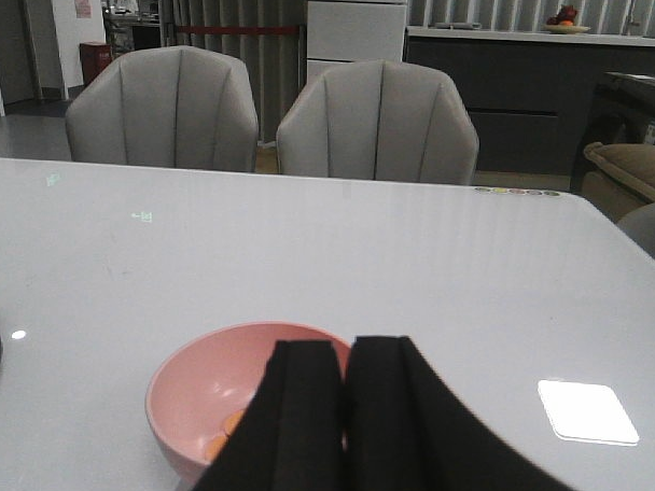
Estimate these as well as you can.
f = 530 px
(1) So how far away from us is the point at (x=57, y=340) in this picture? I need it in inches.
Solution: 17.9 inches
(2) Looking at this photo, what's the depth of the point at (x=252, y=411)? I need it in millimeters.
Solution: 87 millimeters
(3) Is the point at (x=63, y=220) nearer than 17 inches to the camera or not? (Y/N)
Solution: N
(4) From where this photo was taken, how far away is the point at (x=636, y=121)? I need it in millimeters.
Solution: 1693 millimeters
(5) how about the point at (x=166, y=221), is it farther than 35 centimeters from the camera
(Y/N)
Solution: Y
